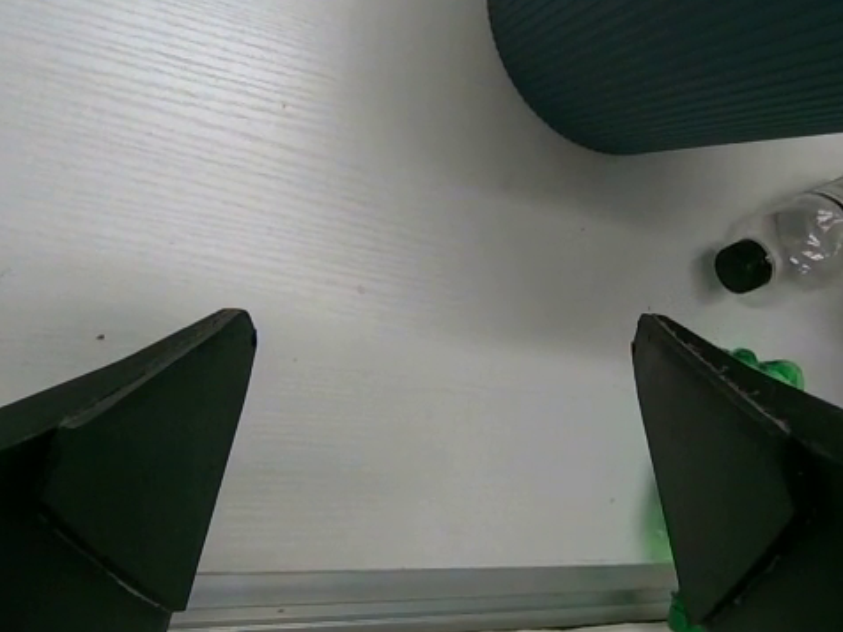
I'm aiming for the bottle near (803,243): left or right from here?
right

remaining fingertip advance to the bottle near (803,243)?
roughly 17 centimeters

